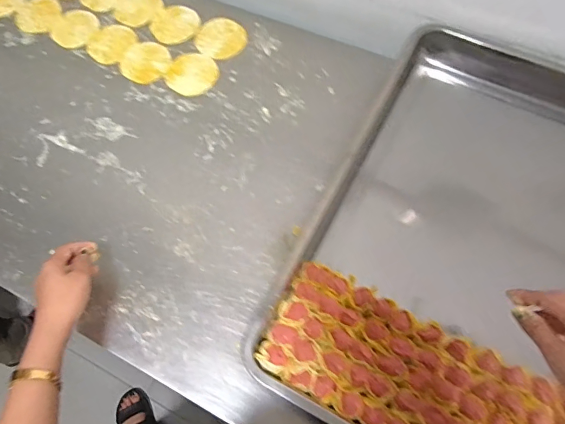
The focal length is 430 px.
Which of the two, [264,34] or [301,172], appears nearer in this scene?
[301,172]

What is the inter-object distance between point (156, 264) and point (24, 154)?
280mm

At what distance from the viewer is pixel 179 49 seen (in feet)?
2.384

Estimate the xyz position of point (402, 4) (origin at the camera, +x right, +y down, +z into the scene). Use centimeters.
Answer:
(17.1, -31.7, 74.5)

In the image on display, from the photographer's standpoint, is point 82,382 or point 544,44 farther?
point 82,382

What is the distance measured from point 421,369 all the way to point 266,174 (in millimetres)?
315

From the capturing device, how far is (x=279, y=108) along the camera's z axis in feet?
2.271

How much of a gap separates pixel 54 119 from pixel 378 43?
54.6 centimetres

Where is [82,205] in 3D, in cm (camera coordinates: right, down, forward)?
(-28.9, -0.9, 58.0)

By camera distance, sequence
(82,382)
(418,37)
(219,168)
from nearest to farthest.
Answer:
(219,168) < (418,37) < (82,382)

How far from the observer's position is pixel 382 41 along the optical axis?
0.782m

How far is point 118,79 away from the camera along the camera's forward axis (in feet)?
2.249

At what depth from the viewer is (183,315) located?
533mm

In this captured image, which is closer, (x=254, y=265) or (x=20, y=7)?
(x=254, y=265)

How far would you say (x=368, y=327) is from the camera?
1.738 feet

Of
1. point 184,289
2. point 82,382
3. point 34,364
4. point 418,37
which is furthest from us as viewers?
point 82,382

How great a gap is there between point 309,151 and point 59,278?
39.5 centimetres

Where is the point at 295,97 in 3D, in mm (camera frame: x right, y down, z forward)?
(12, -176, 705)

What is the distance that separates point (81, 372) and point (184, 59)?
0.896 m

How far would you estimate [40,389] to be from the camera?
13.33 inches

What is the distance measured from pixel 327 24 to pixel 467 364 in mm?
588

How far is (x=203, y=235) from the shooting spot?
58.3 centimetres

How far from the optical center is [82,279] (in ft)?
1.429
